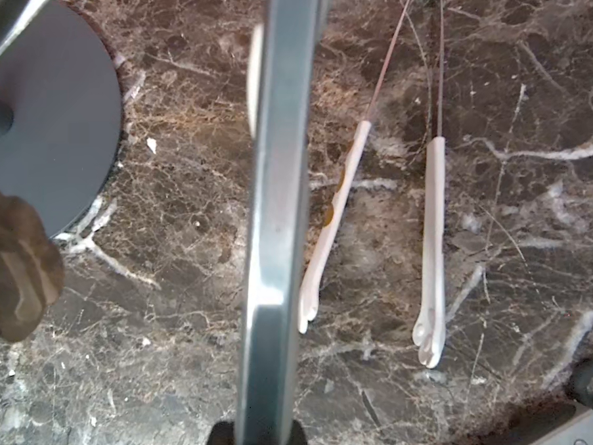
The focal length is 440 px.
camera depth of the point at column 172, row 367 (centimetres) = 23
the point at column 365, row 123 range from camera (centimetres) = 22
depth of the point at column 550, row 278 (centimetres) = 23
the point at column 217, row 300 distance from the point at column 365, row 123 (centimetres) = 11
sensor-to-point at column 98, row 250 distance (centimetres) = 23
